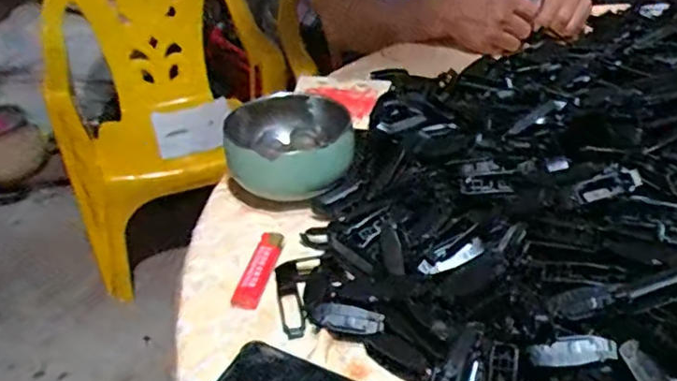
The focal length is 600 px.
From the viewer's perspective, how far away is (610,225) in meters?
0.385

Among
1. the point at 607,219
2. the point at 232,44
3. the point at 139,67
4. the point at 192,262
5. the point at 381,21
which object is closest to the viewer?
the point at 607,219

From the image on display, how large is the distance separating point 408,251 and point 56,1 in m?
1.237

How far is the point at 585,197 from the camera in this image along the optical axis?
15.88 inches

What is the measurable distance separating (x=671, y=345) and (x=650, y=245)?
0.060 meters

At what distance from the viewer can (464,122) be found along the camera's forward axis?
1.720ft

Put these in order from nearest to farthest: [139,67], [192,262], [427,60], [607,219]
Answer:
1. [607,219]
2. [192,262]
3. [427,60]
4. [139,67]

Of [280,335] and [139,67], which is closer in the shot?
[280,335]

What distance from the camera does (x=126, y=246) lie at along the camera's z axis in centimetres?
153.9

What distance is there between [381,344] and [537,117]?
8.54 inches

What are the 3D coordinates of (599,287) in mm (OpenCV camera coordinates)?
(158, 59, 363)

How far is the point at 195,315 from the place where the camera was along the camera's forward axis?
0.453m

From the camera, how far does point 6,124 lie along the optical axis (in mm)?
1919

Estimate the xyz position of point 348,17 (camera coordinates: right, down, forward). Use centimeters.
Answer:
(1.7, -29.6, 102.9)

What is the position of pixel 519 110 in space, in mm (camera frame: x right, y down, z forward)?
(148, -65, 491)

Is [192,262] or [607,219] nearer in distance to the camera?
[607,219]

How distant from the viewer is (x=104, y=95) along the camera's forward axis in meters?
2.139

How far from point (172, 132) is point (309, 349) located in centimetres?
123.8

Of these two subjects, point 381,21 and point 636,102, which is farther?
point 381,21

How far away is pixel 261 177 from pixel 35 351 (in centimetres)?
119.1

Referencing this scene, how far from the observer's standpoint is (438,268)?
1.392 ft

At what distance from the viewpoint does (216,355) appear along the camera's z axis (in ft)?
1.383

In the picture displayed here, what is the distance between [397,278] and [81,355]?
131.2cm
